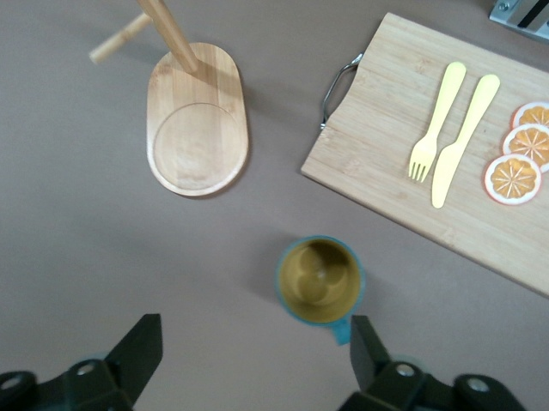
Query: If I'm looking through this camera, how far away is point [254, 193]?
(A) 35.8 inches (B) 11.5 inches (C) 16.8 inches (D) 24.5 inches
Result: (C)
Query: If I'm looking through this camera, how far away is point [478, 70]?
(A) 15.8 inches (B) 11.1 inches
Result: (A)
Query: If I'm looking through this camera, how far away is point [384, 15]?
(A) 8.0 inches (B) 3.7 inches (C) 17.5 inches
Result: (C)
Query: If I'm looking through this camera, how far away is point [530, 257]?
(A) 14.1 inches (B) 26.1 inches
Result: (A)
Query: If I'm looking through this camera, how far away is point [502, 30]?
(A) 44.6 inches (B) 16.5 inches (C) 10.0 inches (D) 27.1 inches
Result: (B)
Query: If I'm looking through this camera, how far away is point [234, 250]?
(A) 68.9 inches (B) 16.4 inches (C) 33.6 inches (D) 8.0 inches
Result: (B)
